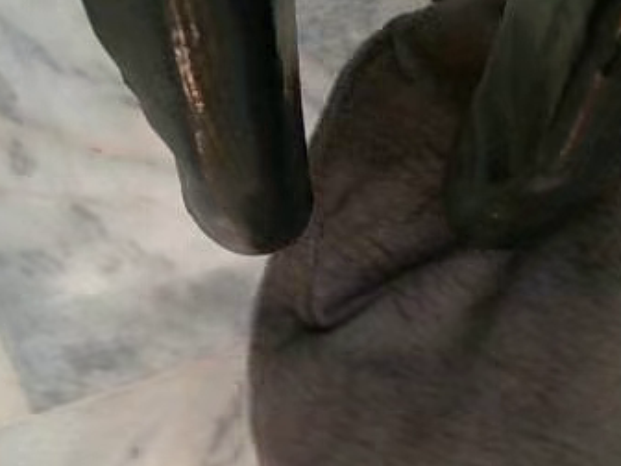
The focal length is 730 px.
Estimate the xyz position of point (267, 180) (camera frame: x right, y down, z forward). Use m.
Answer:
(-0.004, -0.005, 0.076)

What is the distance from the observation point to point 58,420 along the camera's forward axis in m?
0.696

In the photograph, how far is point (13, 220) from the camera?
66.4 cm

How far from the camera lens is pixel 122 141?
642 mm

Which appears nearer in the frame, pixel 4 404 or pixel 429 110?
pixel 429 110

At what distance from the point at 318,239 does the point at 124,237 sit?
0.573 meters

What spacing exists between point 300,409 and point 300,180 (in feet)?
0.130

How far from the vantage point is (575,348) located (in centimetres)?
9.1

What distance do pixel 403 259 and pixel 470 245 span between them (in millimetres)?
10

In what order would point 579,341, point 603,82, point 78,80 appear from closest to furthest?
point 603,82
point 579,341
point 78,80

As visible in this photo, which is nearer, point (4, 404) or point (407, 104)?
point (407, 104)

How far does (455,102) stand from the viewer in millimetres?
96

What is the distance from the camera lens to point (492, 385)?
9.5 centimetres

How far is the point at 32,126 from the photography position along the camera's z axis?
64.7 cm

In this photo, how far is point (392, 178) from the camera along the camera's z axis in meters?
0.101

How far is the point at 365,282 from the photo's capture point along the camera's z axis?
0.340 ft

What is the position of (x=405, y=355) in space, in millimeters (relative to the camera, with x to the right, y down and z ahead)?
(13, 17, 100)

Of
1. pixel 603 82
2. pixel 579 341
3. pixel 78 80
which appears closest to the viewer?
pixel 603 82

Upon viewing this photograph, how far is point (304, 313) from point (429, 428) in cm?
2.5

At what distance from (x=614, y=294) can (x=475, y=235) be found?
0.062 ft

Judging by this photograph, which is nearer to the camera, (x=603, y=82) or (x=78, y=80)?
(x=603, y=82)

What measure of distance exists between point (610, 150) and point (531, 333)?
1.32 inches

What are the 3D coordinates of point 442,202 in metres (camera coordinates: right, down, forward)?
(0.017, -0.004, 0.096)
